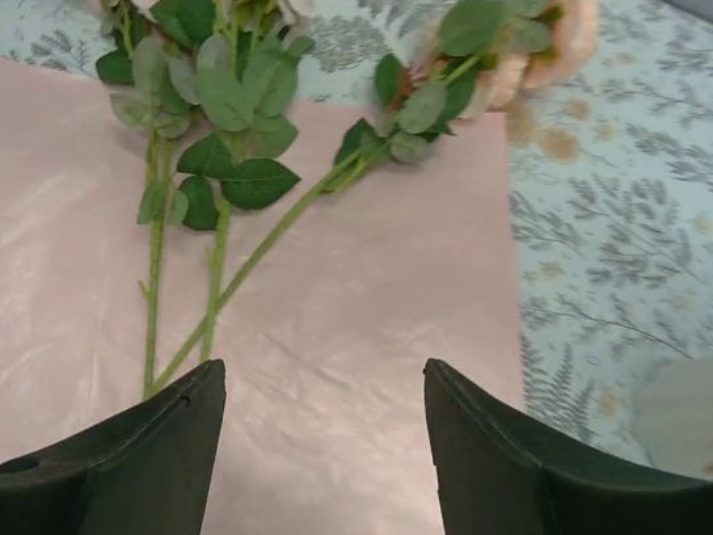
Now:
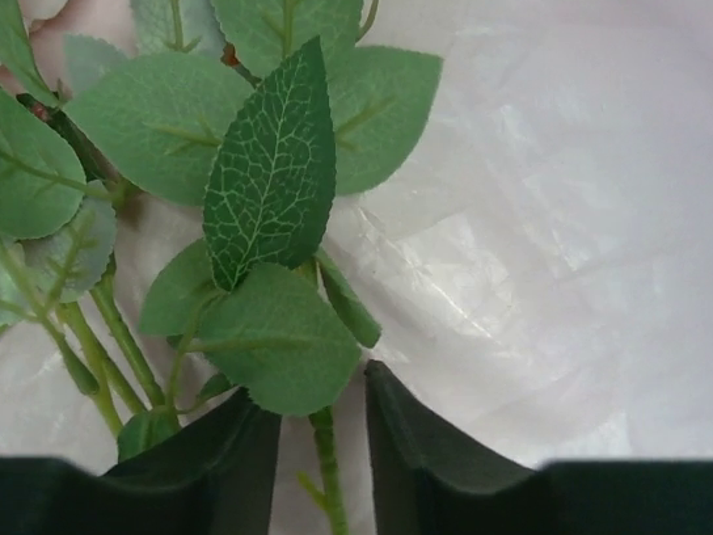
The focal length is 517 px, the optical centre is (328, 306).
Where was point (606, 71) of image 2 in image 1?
[391, 255]
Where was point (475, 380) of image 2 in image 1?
[374, 402]
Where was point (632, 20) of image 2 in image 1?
[395, 234]
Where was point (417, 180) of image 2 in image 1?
[322, 317]
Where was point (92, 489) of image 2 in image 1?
on the gripper
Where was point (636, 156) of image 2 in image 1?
[416, 286]
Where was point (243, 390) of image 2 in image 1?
on the gripper
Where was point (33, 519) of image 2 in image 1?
on the gripper
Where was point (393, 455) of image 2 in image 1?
on the gripper
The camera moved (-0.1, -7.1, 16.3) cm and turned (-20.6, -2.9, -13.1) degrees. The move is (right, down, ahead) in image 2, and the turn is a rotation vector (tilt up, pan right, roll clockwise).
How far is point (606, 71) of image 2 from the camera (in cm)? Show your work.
Match in image 1: (391, 255)
Lens distortion: small
Without the rotation = (391, 255) rotated by (20.6, 2.9, 13.1) degrees = (460, 73)
Shift in x = 460 - 606 = -146 px
Pixels from centre = 460 - 328 = 132 px
Depth = (focal length * move right - pixels from centre * move ahead) / shift = (517 * (-0.1) - 132 * 16.3) / (-146) = (-51.7 - 2151.6) / (-146) = -2203.3 / (-146) = 15.1 cm
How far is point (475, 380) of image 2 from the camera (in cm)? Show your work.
Match in image 1: (374, 402)
Lens distortion: small
Without the rotation = (374, 402) rotated by (20.6, 2.9, 13.1) degrees = (399, 227)
Shift in y = 227 - 380 = -153 px
Pixels from centre = 227 - 306 = -79 px
Depth = (focal length * move down - pixels from centre * move ahead) / shift = (517 * (-7.1) - (-79) * 16.3) / (-153) = (-3670.7 - (-1287.7)) / (-153) = -2383 / (-153) = 15.6 cm
